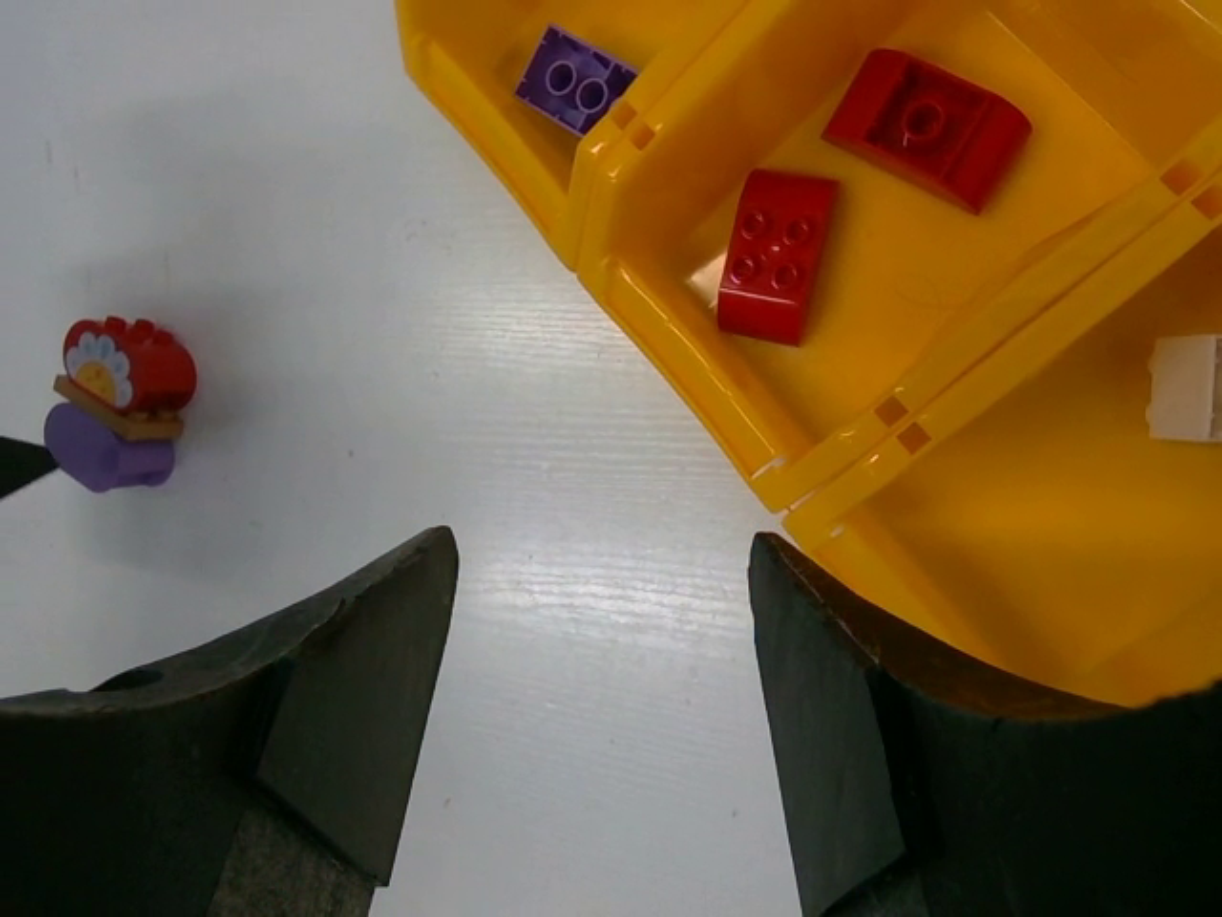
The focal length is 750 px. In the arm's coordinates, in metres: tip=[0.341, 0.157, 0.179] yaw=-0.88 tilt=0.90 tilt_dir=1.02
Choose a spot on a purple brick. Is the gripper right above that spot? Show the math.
Purple brick: pixel (577, 77)
Where the gripper would land: (753, 493)
Error right in the image ≈ -0.070 m
Error up in the image ≈ 0.159 m
Image right, in the arm's axes = (cos(yaw), sin(yaw)) = (cos(-0.88), sin(-0.88)) = (0.637, -0.771)
Image up, in the arm's axes = (-sin(yaw), cos(yaw)) = (0.771, 0.637)
Move = error right × image right + error up × image up = -0.070 × (0.637, -0.771) + 0.159 × (0.771, 0.637) = (0.078, 0.155) m
Goal = tip + move = (0.341, 0.157) + (0.078, 0.155) = (0.419, 0.312) m
Distance to move = √(0.078² + 0.155²) = 0.174 m
Lined up (within 0.02 m)? 0.174 ≥ 0.02, so no
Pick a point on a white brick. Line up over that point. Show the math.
White brick: pixel (1188, 386)
Where the gripper would land: (753, 493)
Error right in the image ≈ 0.131 m
Error up in the image ≈ 0.036 m
Image right, in the arm's axes = (cos(yaw), sin(yaw)) = (cos(-0.88), sin(-0.88)) = (0.637, -0.771)
Image up, in the arm's axes = (-sin(yaw), cos(yaw)) = (0.771, 0.637)
Move = error right × image right + error up × image up = 0.131 × (0.637, -0.771) + 0.036 × (0.771, 0.637) = (0.111, -0.078) m
Goal = tip + move = (0.341, 0.157) + (0.111, -0.078) = (0.452, 0.079) m
Distance to move = √(0.111² + (-0.078)²) = 0.136 m
Lined up before the move (within 0.02 m)? 0.136 ≥ 0.02, so no
